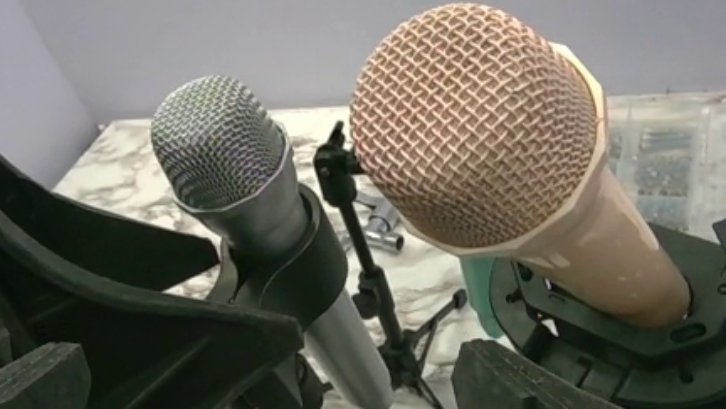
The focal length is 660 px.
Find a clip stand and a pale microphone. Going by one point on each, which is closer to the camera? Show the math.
Clip stand: pixel (335, 164), depth ≈ 40.7 cm
Pale microphone: pixel (478, 122), depth ≈ 11.6 cm
Comparison: 11.6 < 40.7
Closer to the camera: pale microphone
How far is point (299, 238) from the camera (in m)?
0.272
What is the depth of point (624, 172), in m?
0.671
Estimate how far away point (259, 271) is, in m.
0.269
